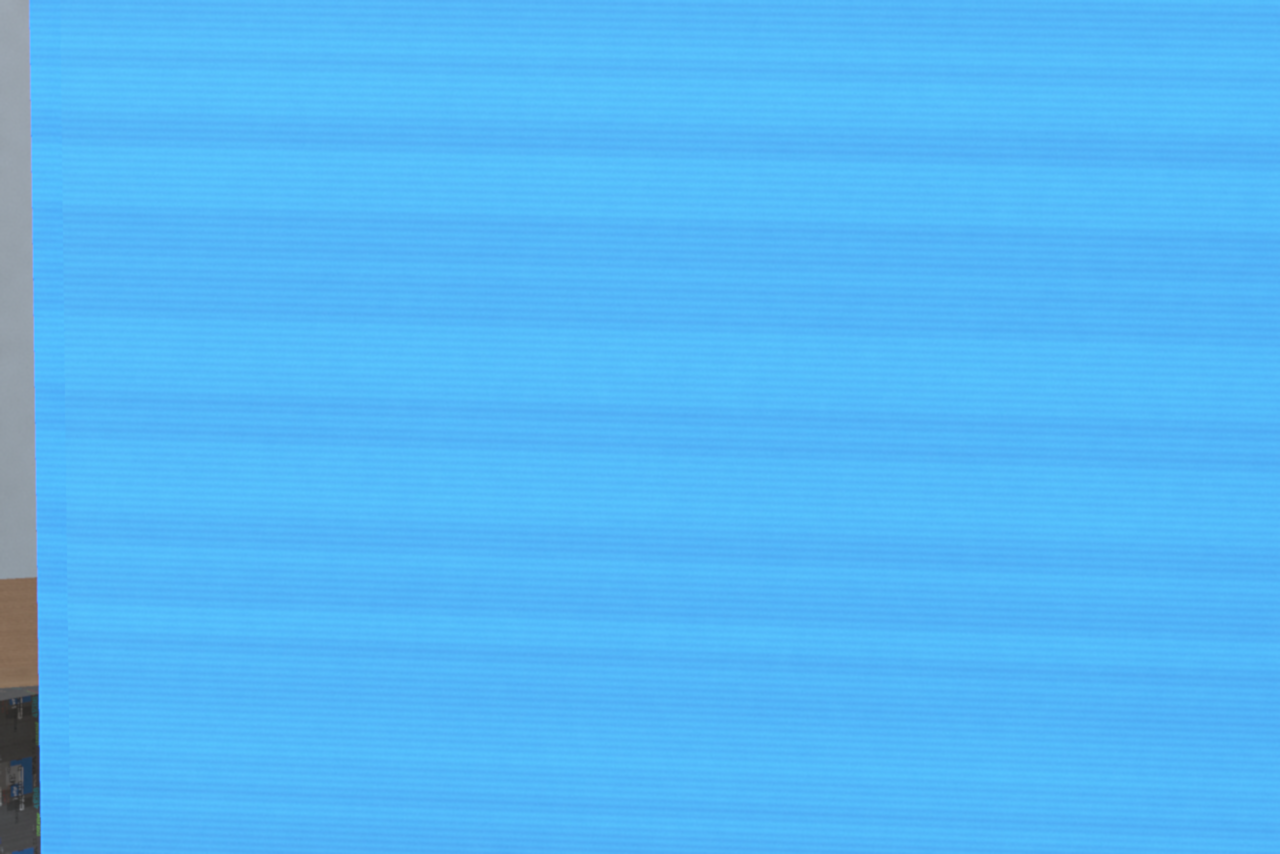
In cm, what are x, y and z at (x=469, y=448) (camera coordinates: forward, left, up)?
(20.4, 1.3, -0.2)

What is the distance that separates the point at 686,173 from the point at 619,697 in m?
0.041

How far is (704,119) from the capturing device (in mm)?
199

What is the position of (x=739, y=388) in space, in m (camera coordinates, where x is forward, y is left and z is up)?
(0.202, -0.008, 0.003)

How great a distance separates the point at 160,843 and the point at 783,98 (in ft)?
0.249

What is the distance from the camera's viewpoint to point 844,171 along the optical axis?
199mm

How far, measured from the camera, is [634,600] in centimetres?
20.4

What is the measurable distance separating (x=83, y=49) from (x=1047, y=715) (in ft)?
0.292

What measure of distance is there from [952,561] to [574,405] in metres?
0.031

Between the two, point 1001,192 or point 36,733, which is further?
point 36,733

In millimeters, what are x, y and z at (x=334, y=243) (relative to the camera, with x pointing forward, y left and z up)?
(202, 23, 14)

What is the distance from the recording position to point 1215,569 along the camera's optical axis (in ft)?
0.659

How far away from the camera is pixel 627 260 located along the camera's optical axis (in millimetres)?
201

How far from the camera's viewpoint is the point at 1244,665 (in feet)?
0.662

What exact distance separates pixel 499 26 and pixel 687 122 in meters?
0.016

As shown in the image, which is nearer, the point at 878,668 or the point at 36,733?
the point at 878,668

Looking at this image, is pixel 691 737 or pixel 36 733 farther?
pixel 36 733

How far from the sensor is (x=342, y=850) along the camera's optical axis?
209 mm

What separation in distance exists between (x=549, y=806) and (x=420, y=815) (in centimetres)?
1.0

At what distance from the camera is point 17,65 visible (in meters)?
4.125

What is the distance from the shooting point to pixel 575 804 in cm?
20.7
